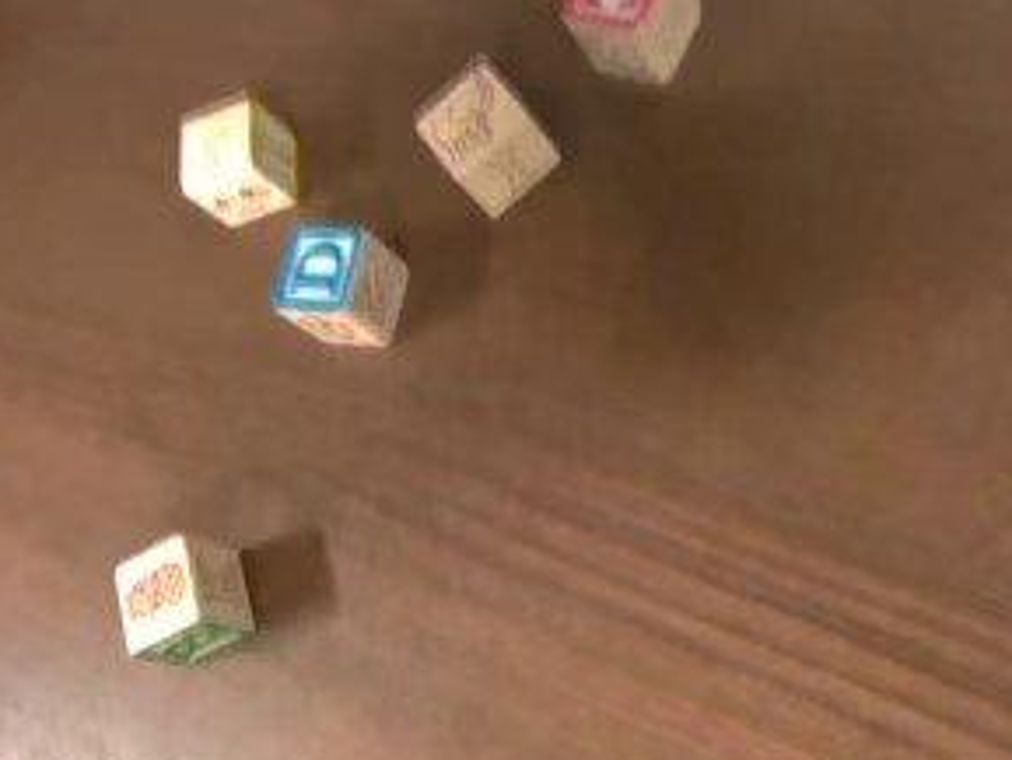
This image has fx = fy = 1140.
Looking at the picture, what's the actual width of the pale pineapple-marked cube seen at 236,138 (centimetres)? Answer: 4.0 centimetres
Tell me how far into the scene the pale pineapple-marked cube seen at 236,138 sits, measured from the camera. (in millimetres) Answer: 407 millimetres
